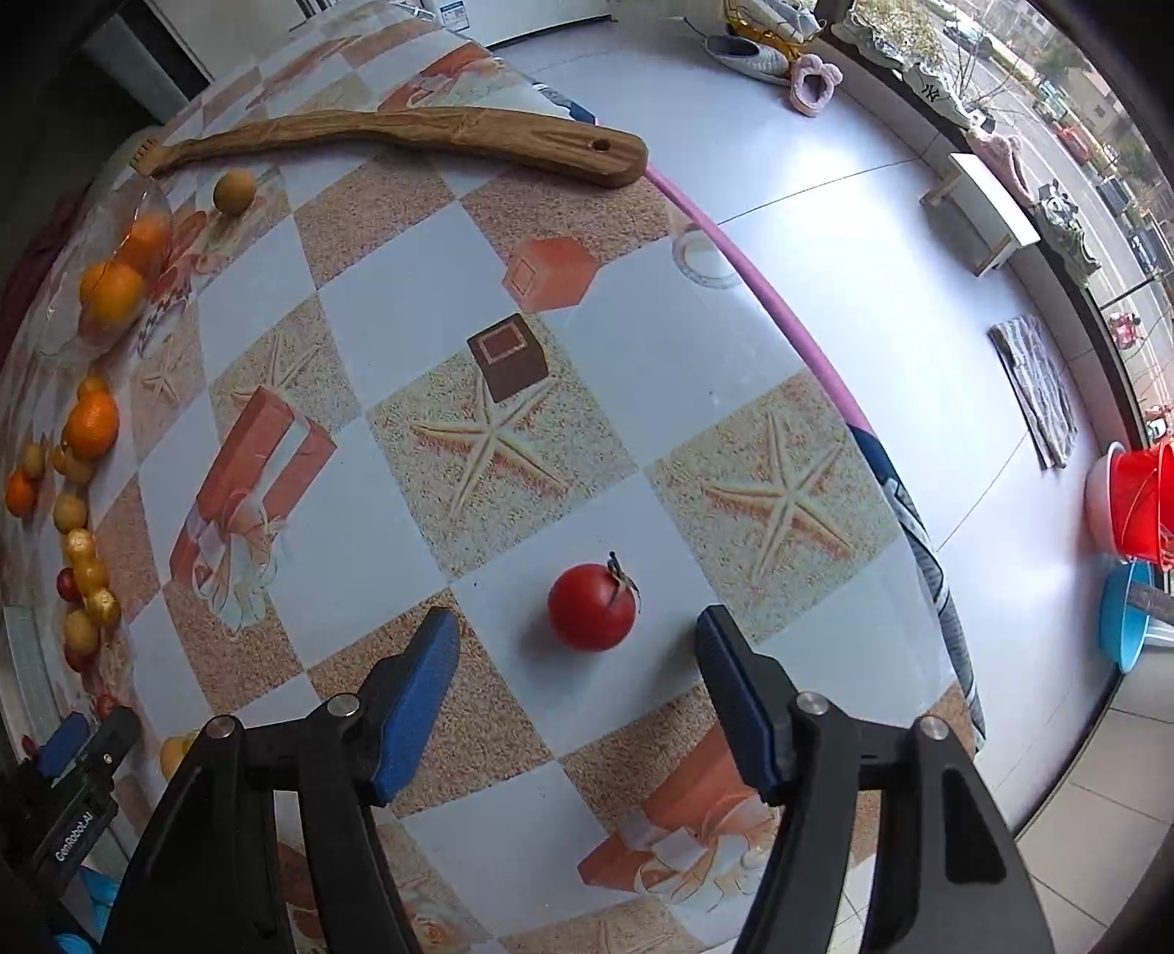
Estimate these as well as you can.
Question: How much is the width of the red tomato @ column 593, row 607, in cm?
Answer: 2.3 centimeters.

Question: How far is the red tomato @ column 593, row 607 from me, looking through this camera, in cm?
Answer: 10.8 centimeters.

